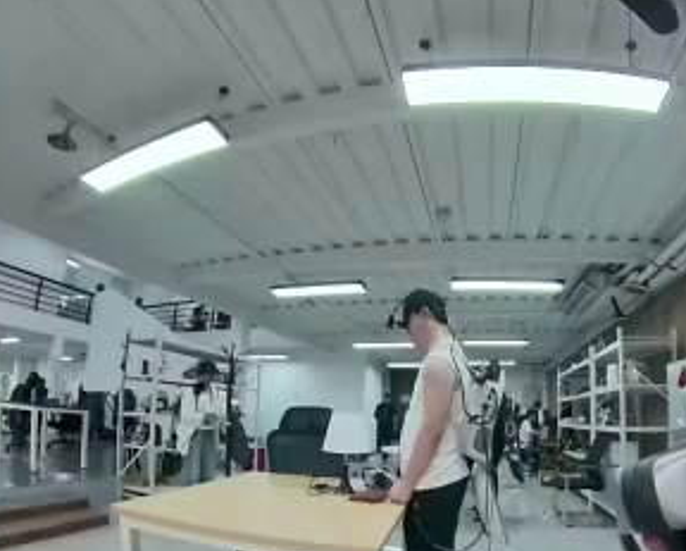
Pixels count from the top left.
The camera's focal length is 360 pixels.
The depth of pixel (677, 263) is 8 ft.
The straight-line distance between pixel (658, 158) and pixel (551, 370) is 11 ft.
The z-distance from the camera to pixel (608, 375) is 10 ft.
